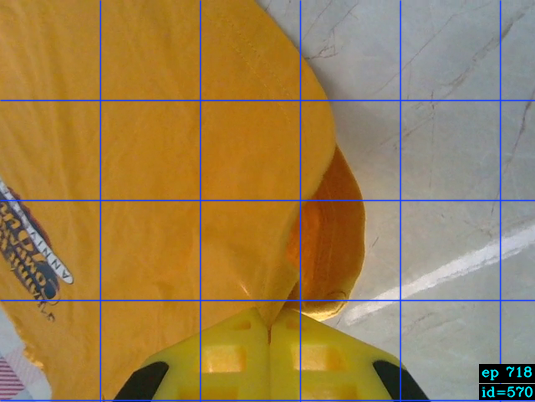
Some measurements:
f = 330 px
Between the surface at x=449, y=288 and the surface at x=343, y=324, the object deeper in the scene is the surface at x=343, y=324.
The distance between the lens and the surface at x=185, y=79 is 181 millimeters.
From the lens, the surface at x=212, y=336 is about 74 millimeters away.
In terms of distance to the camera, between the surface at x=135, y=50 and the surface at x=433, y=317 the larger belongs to the surface at x=135, y=50.
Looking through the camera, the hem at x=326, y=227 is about 159 millimeters away.
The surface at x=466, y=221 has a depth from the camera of 136 millimeters.
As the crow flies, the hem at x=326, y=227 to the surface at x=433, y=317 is 68 millimeters.
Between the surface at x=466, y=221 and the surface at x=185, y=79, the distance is 155 millimeters.
